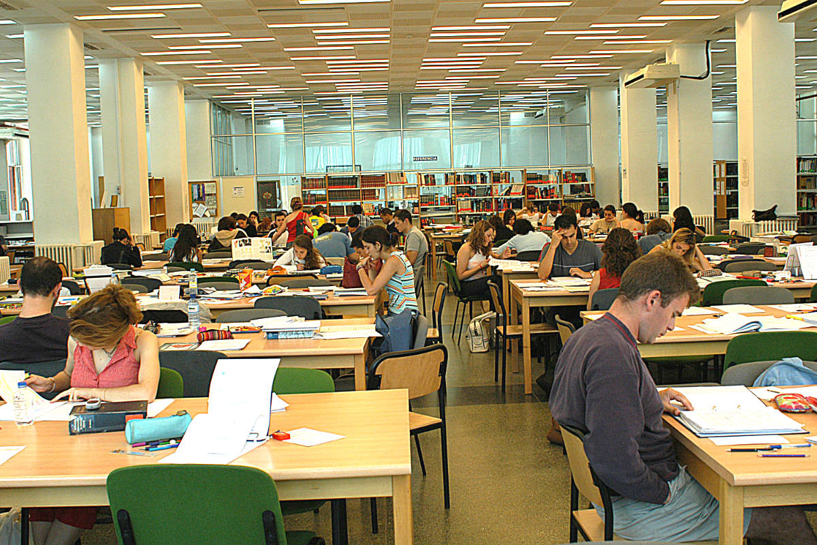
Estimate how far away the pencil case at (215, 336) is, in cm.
426.2
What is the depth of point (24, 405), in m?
2.832
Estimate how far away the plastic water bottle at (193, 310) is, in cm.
473.0
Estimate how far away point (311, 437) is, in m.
2.521
